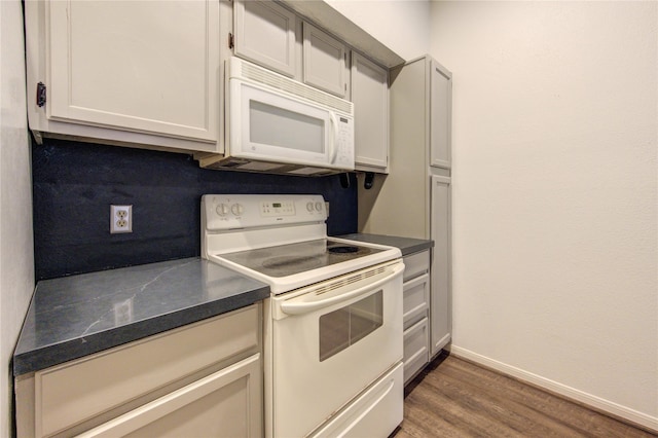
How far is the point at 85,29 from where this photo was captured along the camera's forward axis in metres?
0.86

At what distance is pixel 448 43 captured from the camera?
2.16 meters

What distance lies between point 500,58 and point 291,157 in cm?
167

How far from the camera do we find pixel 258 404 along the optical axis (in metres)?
0.93

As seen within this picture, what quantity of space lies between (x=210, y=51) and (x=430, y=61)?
1.38 metres

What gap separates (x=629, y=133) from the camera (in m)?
1.48

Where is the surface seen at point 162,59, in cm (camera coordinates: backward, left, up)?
(-100, 59, 57)

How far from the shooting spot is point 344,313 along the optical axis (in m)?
1.13

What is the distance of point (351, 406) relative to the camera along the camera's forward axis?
1.16 m

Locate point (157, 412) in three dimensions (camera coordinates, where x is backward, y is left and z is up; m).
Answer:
(-0.71, 0.43, -0.49)

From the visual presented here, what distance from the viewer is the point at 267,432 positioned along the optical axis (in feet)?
3.09

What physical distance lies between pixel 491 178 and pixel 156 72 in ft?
6.56

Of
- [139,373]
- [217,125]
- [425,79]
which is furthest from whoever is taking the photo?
[425,79]

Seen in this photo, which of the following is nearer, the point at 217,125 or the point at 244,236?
the point at 217,125

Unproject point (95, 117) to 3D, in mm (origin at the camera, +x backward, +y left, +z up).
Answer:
(-883, 731, 317)

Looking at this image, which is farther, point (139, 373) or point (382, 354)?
point (382, 354)

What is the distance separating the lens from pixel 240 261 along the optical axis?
3.95 ft

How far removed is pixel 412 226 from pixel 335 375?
1116 millimetres

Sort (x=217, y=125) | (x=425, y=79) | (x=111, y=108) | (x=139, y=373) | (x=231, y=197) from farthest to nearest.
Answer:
(x=425, y=79) > (x=231, y=197) > (x=217, y=125) > (x=111, y=108) > (x=139, y=373)

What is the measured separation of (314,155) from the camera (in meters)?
1.41

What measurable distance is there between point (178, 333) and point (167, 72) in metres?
0.89

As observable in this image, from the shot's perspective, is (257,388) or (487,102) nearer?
(257,388)

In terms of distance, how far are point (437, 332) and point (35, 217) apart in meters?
2.18
